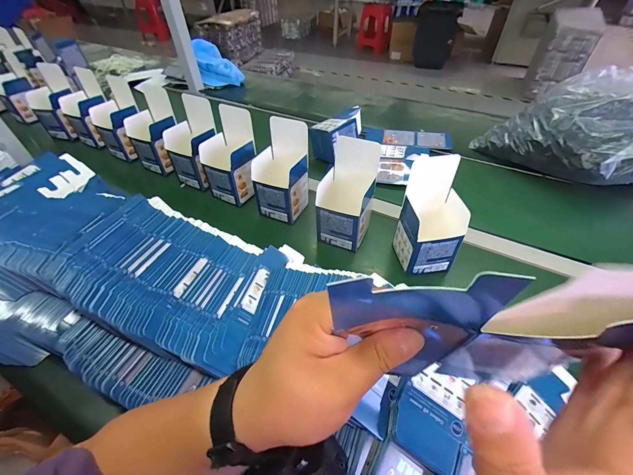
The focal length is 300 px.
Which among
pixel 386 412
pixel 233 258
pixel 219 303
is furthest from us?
pixel 233 258

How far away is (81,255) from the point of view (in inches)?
15.84

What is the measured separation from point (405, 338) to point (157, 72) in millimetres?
1350

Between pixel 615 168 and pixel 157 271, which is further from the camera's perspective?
pixel 615 168

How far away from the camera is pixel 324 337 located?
0.561 feet

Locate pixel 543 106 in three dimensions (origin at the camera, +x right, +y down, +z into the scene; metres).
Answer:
(0.516, -0.297, 0.672)

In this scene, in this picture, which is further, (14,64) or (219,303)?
(14,64)

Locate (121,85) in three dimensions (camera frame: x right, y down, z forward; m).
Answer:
(-0.480, -0.374, 0.729)

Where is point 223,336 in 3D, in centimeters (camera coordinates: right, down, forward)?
(-11.3, 12.0, 35.9)

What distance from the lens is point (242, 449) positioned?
0.617 ft

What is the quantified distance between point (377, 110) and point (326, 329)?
3.049 feet

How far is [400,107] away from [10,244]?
97.3cm

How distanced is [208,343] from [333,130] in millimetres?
545

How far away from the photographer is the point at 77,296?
14.33 inches

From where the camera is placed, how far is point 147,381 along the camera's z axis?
1.167ft

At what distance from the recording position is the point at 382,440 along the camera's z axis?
316 millimetres

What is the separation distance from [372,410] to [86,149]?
1.017m

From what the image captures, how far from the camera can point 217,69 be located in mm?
1088

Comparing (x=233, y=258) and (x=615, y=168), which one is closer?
(x=233, y=258)

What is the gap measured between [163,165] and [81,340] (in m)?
0.472

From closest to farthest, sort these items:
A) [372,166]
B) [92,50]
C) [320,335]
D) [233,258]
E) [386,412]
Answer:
[320,335] < [386,412] < [233,258] < [372,166] < [92,50]

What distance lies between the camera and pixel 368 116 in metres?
0.943

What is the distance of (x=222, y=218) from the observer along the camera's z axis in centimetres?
67.4
